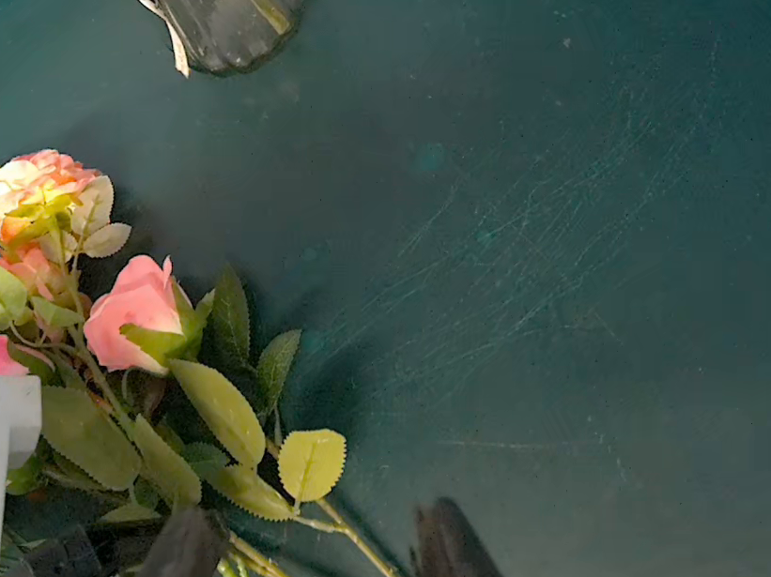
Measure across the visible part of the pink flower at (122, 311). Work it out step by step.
Actual span ≈ 5.0 cm
Endpoints: (91, 309), (180, 317)
Apparent span = √((180 - 91)² + (317 - 309)²) = 89 px
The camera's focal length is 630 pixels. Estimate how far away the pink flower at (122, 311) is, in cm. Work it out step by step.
Depth = focal length × actual span / apparent span = 630 × 5.0 / 89 = 35.4 cm
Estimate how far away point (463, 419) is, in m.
0.315
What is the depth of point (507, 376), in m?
0.315
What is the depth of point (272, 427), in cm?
34.6
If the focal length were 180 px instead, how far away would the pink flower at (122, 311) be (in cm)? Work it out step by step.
Depth = focal length × actual span / apparent span = 180 × 5.0 / 89 = 10.1 cm
